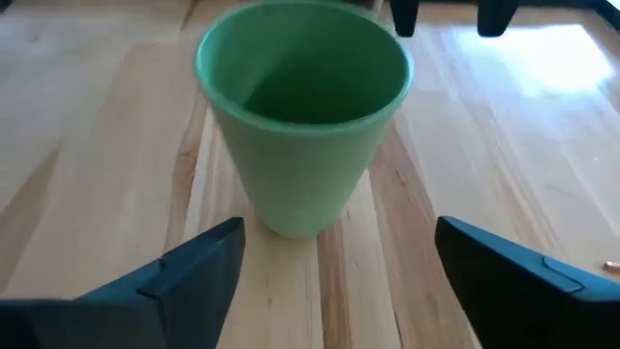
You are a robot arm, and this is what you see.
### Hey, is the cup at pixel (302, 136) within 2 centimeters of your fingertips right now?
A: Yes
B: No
B

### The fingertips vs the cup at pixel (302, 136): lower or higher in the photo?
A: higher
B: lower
B

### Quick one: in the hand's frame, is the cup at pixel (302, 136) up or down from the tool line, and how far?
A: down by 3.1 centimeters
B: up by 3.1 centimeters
B

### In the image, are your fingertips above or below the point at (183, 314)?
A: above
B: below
A

